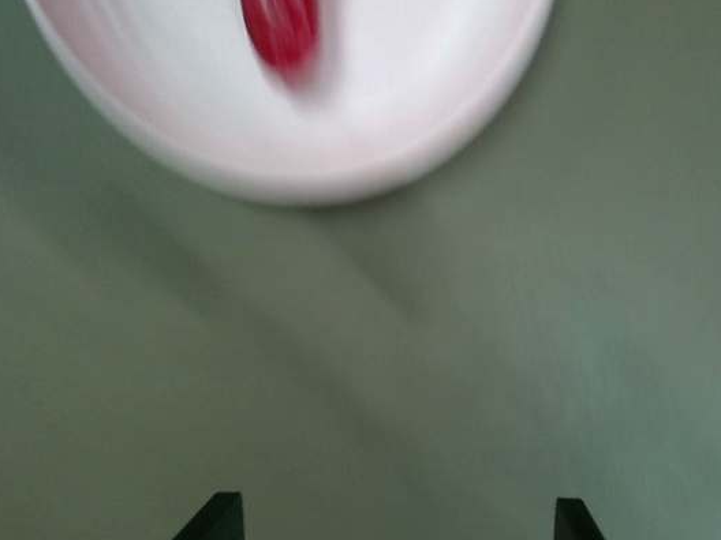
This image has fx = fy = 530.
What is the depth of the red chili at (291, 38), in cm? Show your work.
Physical span ≈ 2.4 cm
Edges: (250, 38), (318, 38)
Apparent span = 318 - 250 = 68 px
Distance = focal length × physical span / apparent span = 530 × 2.4 / 68 = 18.7 cm
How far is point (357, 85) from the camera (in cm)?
21.3
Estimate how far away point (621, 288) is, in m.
0.253
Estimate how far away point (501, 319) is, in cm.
25.5
